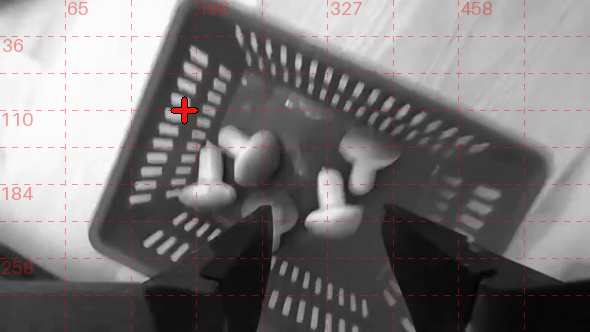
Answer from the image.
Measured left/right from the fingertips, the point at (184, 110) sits 6.2 centimetres to the left.
